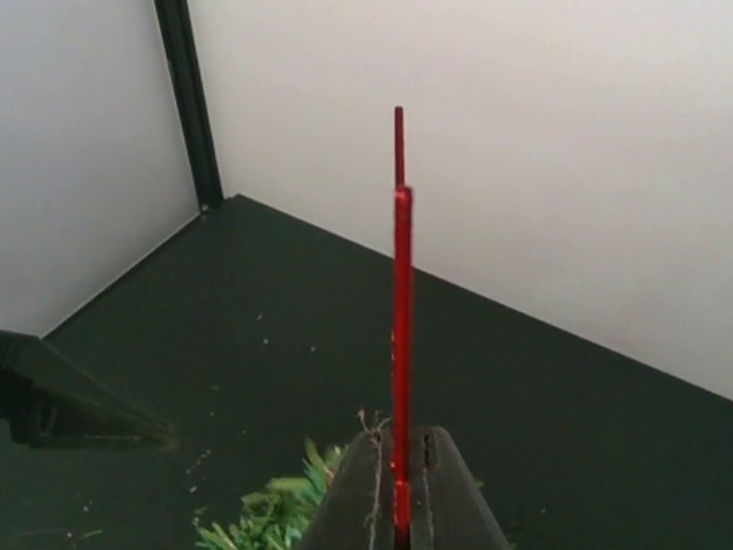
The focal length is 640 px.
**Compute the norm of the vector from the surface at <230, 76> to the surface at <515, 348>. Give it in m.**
Around 0.504 m.

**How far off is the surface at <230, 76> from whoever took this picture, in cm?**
I'd estimate 82.5 cm.

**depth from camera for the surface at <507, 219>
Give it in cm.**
The camera is 72.5 cm from the surface at <507, 219>.

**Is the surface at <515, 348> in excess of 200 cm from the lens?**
no

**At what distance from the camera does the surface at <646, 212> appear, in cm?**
It's about 62.1 cm away.

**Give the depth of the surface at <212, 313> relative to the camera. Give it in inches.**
It's about 31.8 in away.

